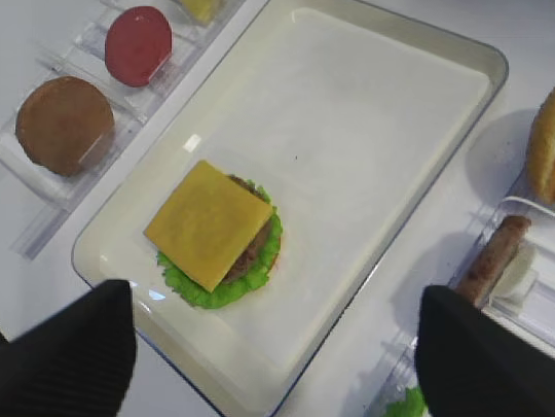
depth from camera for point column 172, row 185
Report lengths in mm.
~500 mm.
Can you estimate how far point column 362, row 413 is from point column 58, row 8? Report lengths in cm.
~63.2 cm.
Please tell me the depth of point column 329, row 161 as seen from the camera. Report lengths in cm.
~45.6 cm.
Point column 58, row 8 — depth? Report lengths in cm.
~68.1 cm.
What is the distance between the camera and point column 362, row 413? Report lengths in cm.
~36.5 cm.
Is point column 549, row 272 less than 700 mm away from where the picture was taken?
Yes.
